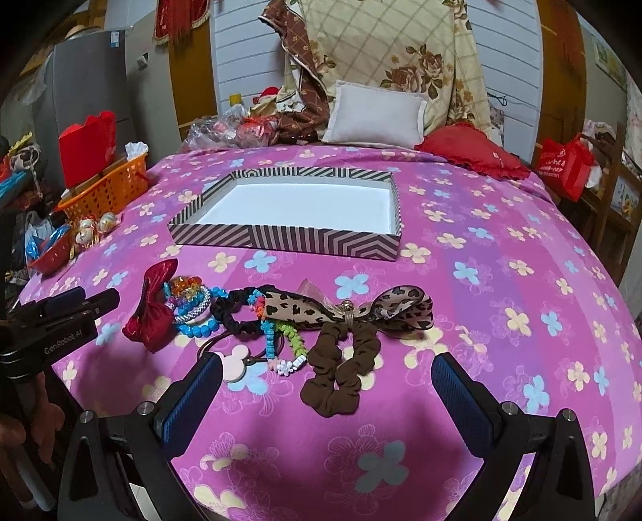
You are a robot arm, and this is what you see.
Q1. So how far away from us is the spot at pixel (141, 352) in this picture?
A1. 19.8 cm

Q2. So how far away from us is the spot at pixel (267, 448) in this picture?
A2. 14.4 cm

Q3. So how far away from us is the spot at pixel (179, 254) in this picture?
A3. 31.8 cm

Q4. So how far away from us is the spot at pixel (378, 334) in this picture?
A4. 21.3 cm

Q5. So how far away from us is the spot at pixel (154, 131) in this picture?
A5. 119.3 cm

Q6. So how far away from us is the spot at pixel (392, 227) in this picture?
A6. 32.9 cm

